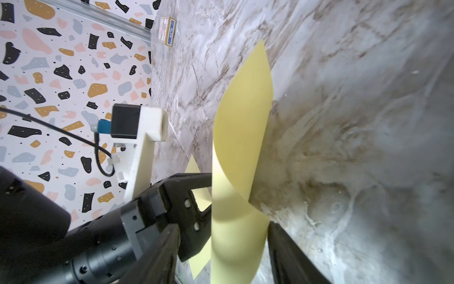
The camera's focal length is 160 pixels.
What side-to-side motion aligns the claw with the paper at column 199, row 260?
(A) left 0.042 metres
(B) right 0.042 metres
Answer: (A) left 0.042 metres
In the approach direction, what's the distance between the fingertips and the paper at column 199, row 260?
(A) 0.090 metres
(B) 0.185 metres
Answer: (A) 0.090 metres
